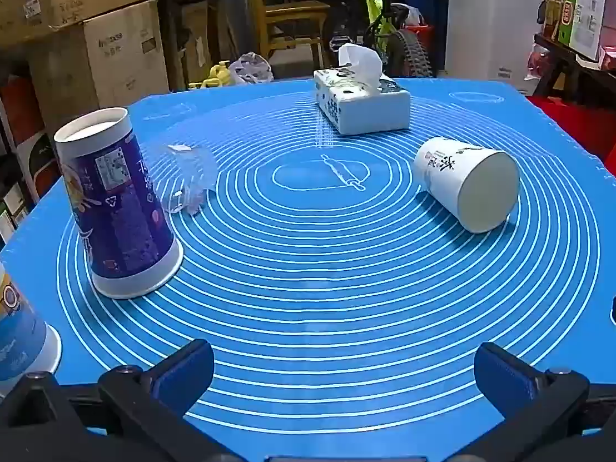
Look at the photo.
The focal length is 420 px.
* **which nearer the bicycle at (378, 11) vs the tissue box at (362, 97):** tissue box
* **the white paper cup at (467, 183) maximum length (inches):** 3.6
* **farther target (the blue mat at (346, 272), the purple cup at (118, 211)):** blue mat
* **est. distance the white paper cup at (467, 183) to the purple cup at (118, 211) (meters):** 0.241
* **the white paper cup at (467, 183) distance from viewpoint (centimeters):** 28.9
